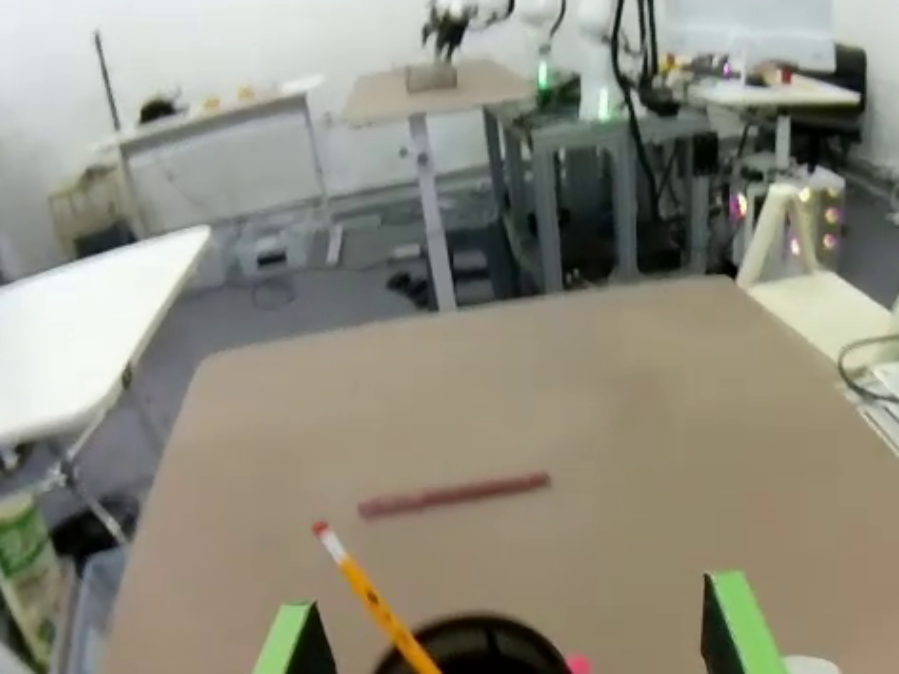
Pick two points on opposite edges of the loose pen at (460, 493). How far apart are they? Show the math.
Real span ≈ 14.2 cm
Endpoints: (358, 512), (549, 477)
Span in the image = √((549 - 358)² + (512 - 477)²) = 194 px
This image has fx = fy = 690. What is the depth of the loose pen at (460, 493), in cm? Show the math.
Distance from the camera = focal length × real span / span in the image = 690 × 14.2 / 194 = 50.5 cm
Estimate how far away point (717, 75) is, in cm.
229.6
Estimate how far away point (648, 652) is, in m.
0.38
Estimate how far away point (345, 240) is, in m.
3.67
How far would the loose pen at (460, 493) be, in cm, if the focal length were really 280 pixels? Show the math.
Distance from the camera = focal length × real span / span in the image = 280 × 14.2 / 194 = 20.5 cm
